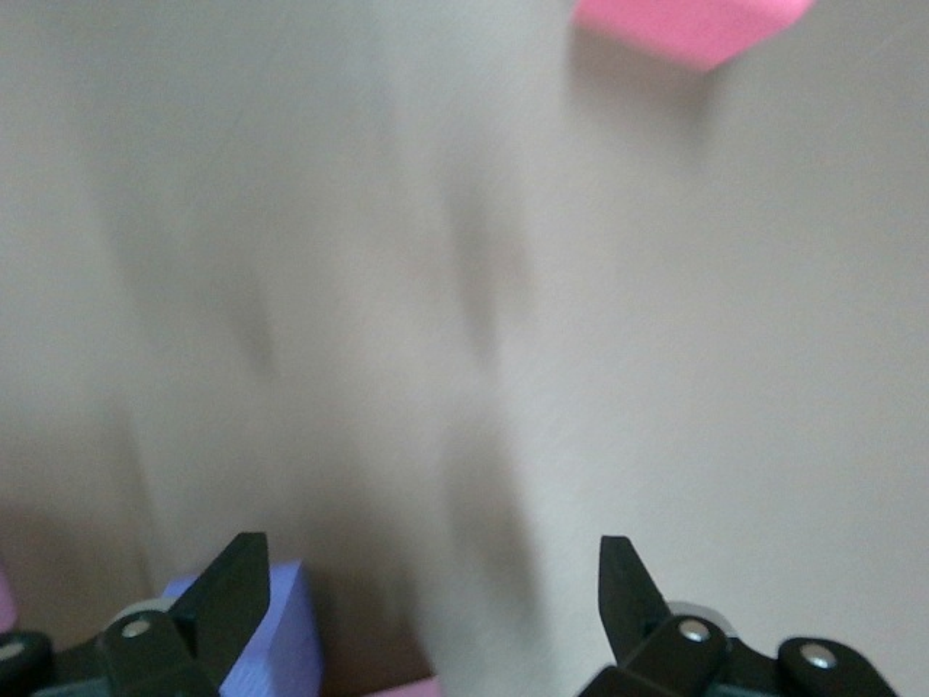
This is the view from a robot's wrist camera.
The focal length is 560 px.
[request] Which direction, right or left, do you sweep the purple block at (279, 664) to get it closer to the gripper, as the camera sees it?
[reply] Right
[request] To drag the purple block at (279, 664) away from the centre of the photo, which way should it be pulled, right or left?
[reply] Left
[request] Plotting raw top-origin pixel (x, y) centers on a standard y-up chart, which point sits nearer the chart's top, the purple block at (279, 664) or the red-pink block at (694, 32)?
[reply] The purple block
